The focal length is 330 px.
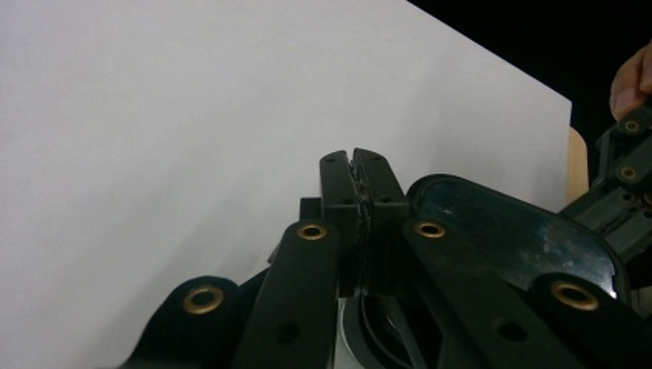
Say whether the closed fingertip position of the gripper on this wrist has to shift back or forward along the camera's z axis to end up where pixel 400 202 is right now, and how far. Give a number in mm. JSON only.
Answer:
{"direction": "back", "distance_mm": 25}

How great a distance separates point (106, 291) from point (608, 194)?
0.748 ft

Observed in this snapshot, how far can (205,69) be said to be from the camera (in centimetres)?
24.6

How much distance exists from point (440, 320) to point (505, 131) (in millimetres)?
327

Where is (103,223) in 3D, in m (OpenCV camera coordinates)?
(-0.113, 0.020, 0.168)

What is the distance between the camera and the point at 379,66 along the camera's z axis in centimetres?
32.3

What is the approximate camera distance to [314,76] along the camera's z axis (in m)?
0.284

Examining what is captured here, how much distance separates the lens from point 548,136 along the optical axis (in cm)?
35.9

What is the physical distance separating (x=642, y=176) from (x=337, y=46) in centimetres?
25.1

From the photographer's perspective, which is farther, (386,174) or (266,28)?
(266,28)

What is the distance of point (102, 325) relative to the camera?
0.146m

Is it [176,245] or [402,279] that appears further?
[176,245]

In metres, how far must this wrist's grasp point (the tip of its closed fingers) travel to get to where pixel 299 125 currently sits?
0.147

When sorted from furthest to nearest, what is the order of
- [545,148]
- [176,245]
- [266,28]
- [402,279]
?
1. [545,148]
2. [266,28]
3. [176,245]
4. [402,279]

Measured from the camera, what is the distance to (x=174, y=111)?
0.218 meters

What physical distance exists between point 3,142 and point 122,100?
6.2 cm

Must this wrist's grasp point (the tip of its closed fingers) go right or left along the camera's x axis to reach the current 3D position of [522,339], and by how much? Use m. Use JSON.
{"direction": "right", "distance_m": 0.020}

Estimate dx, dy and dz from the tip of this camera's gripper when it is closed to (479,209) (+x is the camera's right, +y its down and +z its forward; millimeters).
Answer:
(45, 7, 7)

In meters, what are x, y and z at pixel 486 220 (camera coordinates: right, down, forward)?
(0.055, 0.012, 0.115)

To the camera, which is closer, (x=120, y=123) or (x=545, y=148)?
(x=120, y=123)

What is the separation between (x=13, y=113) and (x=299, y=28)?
22.4 cm

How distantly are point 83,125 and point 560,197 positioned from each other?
38.0cm

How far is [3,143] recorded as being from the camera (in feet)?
0.565

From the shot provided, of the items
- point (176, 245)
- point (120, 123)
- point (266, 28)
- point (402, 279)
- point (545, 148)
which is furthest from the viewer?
point (545, 148)

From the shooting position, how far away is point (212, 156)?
0.210 meters

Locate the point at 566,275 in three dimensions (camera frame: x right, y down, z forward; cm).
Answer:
(4.5, 1.7, 6.3)

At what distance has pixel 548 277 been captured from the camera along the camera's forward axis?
0.063 metres
